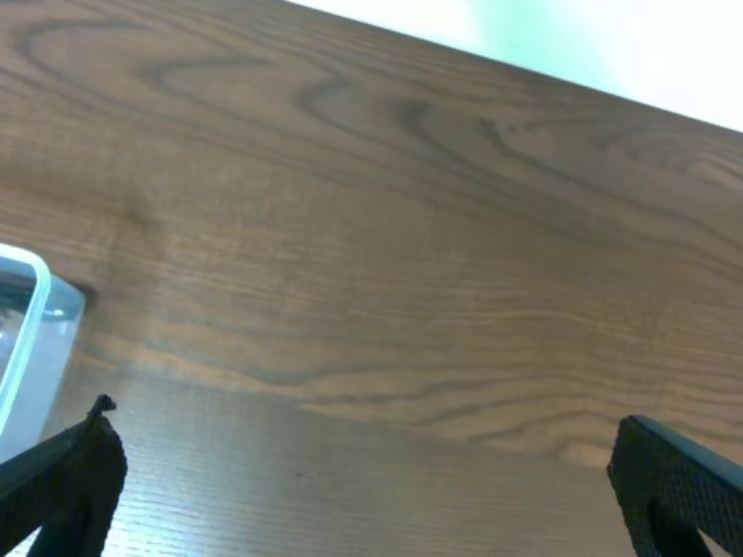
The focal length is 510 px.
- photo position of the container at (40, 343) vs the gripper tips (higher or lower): higher
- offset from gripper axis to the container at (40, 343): left: 20.6cm, down: 10.4cm
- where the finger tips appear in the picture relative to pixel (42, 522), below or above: above
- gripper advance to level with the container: 20.0cm
